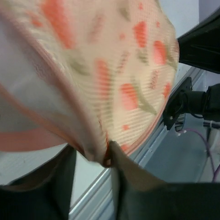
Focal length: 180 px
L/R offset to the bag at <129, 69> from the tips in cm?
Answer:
Right: 3.1 centimeters
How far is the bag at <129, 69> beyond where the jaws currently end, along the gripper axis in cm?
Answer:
5.7 centimeters
